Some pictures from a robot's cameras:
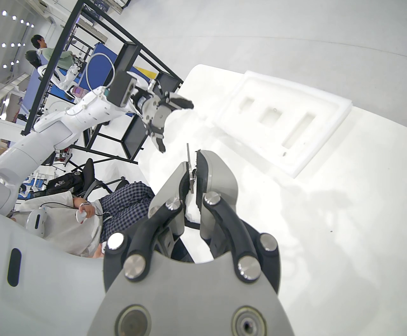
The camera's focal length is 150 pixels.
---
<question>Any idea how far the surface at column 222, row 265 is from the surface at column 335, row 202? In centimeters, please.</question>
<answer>38.0</answer>
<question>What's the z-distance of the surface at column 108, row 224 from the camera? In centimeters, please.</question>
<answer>91.9</answer>
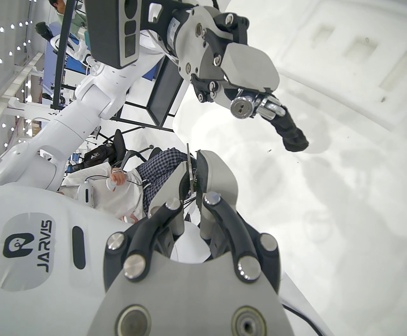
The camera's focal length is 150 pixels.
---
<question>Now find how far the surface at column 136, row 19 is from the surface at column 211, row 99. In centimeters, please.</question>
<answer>9.8</answer>
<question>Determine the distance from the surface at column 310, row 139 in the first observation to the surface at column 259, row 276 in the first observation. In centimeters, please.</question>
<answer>38.1</answer>
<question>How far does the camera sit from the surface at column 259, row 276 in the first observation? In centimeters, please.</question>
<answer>5.4</answer>
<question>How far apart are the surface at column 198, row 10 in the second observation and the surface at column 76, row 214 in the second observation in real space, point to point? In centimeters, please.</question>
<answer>35.5</answer>
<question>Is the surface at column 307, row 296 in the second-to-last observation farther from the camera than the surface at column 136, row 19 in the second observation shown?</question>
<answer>Yes</answer>
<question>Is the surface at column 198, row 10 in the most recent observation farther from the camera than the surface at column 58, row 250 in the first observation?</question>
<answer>No</answer>
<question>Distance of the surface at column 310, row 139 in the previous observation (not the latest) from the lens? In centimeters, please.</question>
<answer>33.7</answer>
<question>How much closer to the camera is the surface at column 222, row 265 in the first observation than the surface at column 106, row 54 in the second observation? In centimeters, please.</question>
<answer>6.7</answer>
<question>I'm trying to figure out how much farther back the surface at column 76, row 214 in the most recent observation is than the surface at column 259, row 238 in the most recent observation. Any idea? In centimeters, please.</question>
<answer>19.7</answer>
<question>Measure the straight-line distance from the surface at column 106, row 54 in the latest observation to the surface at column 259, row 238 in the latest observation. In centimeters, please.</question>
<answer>17.9</answer>
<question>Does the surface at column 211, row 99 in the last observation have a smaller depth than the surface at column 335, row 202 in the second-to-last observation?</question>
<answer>Yes</answer>
